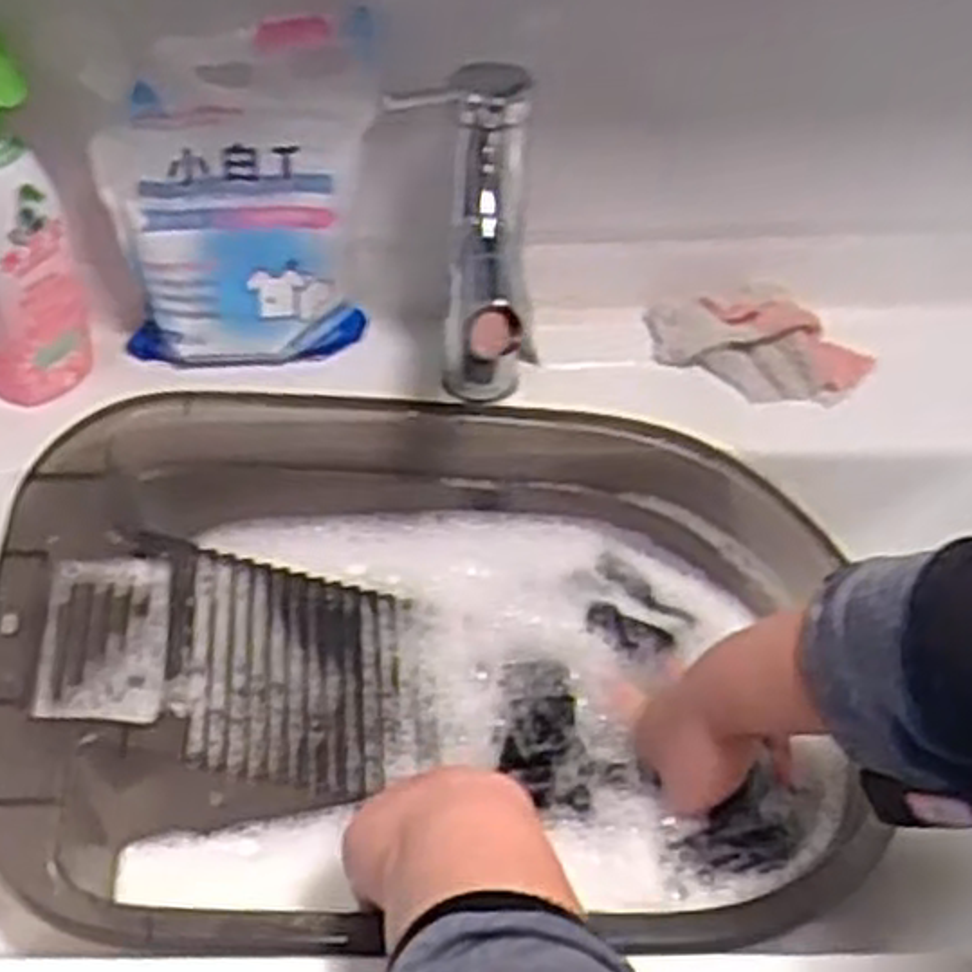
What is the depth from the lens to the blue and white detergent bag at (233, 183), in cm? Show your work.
Edges: (240, 28), (240, 364)
Physical span parallel to the image plane ≈ 19.8 cm
Span in the image = 364 − 28 = 336 px
Focal length ≈ 1300 px
Distance = focal length × physical span ÷ span in the image = 1300 × 19.8 ÷ 336 = 76.6 cm
